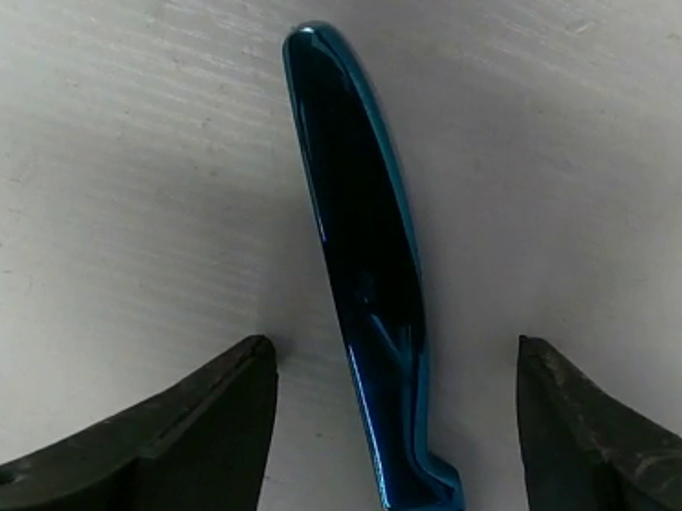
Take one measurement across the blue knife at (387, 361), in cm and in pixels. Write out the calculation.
Real size ~ 1.6 cm
Opposite edges: (350, 370), (427, 353)
Size in the image = sqrt((427 - 350)**2 + (370 - 353)**2) = 79 px
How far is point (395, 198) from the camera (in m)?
0.128
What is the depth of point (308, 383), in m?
0.152
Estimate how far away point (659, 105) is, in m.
0.121
